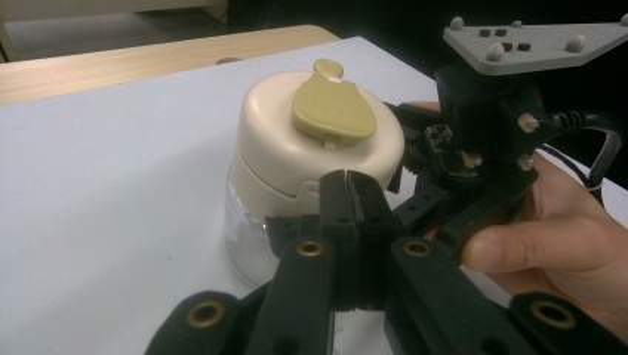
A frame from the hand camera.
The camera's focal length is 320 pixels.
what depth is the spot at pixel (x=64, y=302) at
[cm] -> 16.8
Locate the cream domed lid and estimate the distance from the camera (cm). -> (x=296, y=148), 12.5 cm
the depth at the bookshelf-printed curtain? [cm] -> Not in view
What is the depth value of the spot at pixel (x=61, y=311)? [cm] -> 16.5
